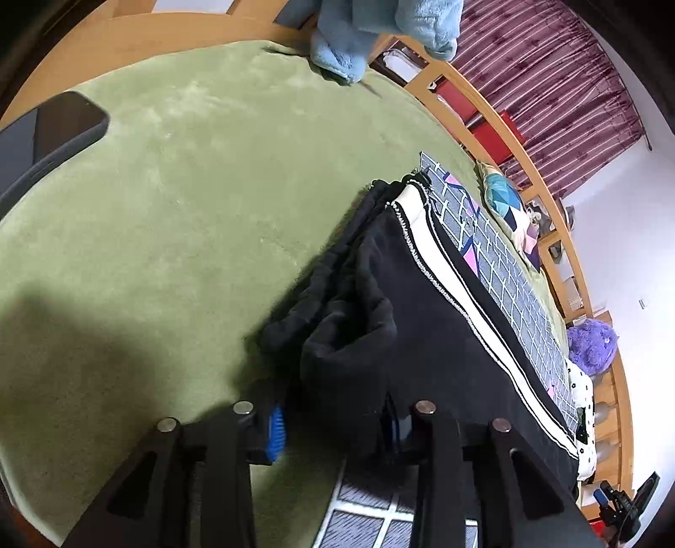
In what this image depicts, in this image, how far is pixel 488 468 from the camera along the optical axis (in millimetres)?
52

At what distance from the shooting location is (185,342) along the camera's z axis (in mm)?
87

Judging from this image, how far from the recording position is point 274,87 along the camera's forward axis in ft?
0.745

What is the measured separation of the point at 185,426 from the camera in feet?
0.215

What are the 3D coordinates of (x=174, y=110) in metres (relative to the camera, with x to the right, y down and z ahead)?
(-0.112, -0.129, 0.123)

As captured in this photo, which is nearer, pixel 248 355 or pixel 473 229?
pixel 248 355

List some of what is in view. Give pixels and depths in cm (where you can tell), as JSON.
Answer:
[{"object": "black pants", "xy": [405, 321], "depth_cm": 15.9}, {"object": "green cover", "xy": [169, 211], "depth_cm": 10.1}, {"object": "dark phone", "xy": [55, 131]}]

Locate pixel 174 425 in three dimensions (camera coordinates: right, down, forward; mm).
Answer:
(-50, 41, 62)

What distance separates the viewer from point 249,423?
70 mm

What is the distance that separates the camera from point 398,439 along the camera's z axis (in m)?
0.069

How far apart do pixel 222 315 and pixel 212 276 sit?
1.8 cm

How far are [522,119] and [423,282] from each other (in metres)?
2.477

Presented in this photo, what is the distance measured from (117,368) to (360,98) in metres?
0.550

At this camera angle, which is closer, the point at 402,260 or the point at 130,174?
the point at 130,174

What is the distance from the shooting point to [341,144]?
0.817 feet

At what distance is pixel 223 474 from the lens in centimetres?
4.8

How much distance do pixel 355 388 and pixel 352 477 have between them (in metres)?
0.058
